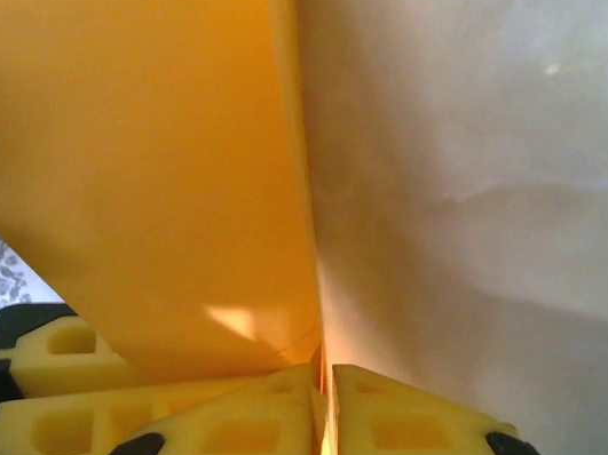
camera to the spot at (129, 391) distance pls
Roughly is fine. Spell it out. Nine centimetres
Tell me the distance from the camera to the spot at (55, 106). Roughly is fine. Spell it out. Seven centimetres
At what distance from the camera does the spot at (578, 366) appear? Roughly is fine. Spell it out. Six centimetres
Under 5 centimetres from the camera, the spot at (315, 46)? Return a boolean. False
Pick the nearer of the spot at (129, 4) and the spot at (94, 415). The spot at (129, 4)
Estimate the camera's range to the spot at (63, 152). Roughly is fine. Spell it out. Seven centimetres
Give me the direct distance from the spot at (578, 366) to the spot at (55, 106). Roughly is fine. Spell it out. Eight centimetres
